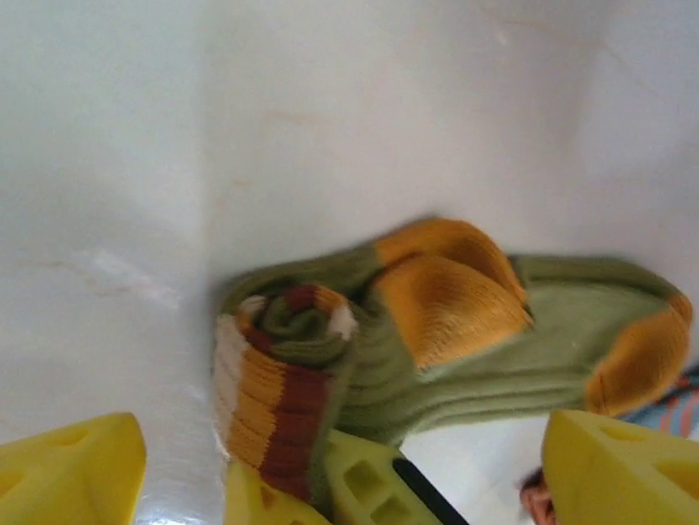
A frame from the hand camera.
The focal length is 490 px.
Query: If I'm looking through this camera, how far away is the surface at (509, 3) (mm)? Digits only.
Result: 119
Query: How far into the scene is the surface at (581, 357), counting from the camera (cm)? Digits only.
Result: 23.2
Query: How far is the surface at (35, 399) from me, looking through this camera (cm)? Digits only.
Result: 12.6
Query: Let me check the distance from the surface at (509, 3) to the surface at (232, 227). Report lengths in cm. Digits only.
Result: 8.8
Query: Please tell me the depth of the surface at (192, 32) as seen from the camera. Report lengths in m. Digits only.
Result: 0.093
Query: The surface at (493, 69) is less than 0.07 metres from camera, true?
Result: no
